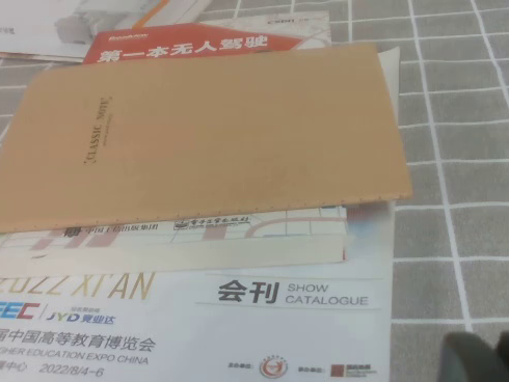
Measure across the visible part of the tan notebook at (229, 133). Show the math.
True span ≈ 20.3 cm
Edge pixels: (0, 152), (395, 121)
Apparent span = sqrt((395 - 0)^2 + (152 - 121)^2) = 396 px
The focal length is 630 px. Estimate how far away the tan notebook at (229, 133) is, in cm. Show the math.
Distance from the camera = focal length * true span / apparent span = 630 * 20.3 / 396 = 32.3 cm
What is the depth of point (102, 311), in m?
0.28
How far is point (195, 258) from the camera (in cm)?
28.5
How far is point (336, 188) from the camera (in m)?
0.28
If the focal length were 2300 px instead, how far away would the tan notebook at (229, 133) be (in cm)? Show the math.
Distance from the camera = focal length * true span / apparent span = 2300 * 20.3 / 396 = 117.9 cm
